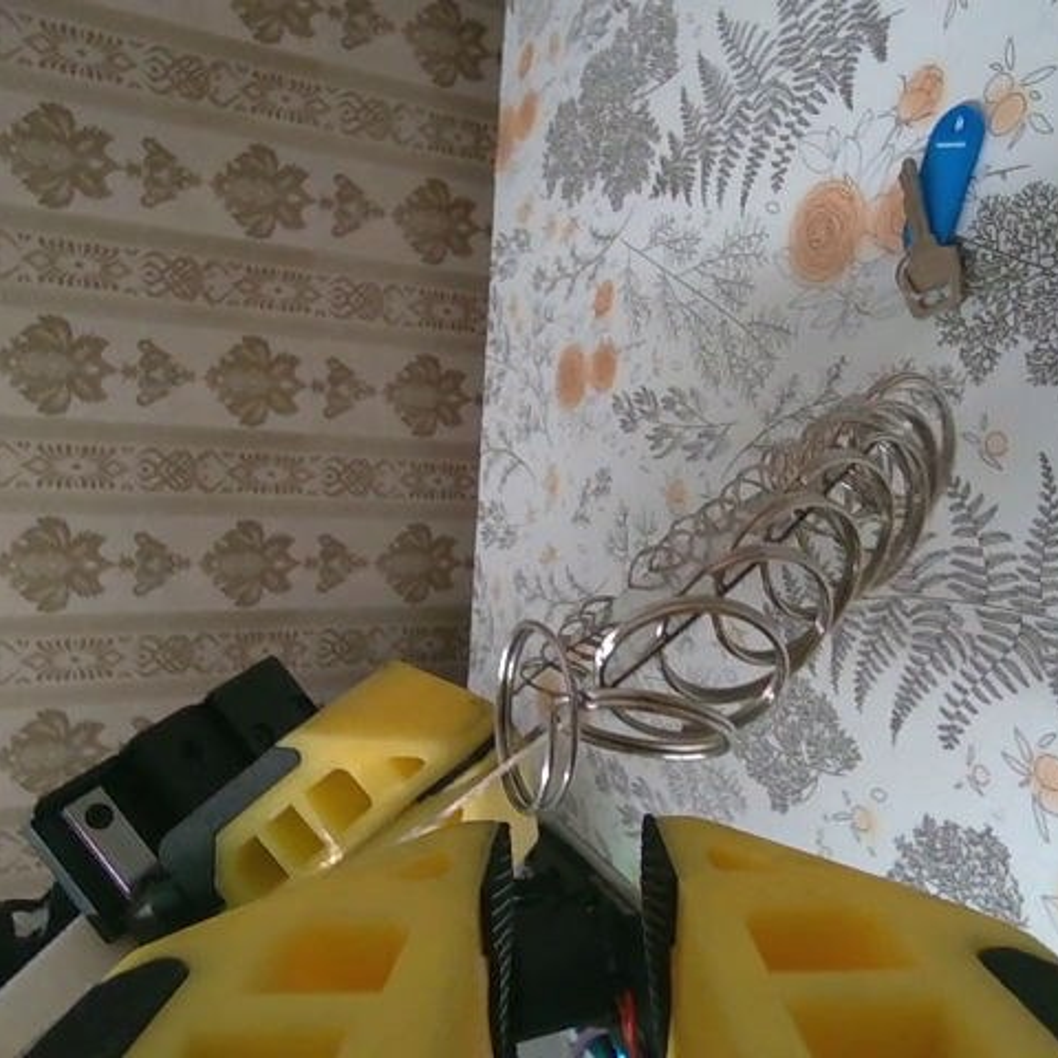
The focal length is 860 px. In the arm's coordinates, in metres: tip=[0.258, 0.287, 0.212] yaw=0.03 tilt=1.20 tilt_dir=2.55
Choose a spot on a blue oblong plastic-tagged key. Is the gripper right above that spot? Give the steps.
Blue oblong plastic-tagged key: at (953, 144)
Going straight down, the gripper lands: right of the image
Error right in the image ≈ -0.091 m
Error up in the image ≈ 0.182 m
Image right, in the arm's axes = (cos(yaw), sin(yaw)) = (cos(0.03), sin(0.03)) = (1.000, 0.030)
Image up, in the arm's axes = (-sin(yaw), cos(yaw)) = (-0.030, 1.000)
Move = error right × image right + error up × image up = -0.091 × (1.000, 0.030) + 0.182 × (-0.030, 1.000) = (-0.096, 0.179) m
New position = tip + move = (0.258, 0.287) + (-0.096, 0.179) = (0.162, 0.466) m
Distance to move = √((-0.096)² + 0.179²) = 0.203 m
Lined up (within 0.02 m)? 0.203 ≥ 0.02, so no
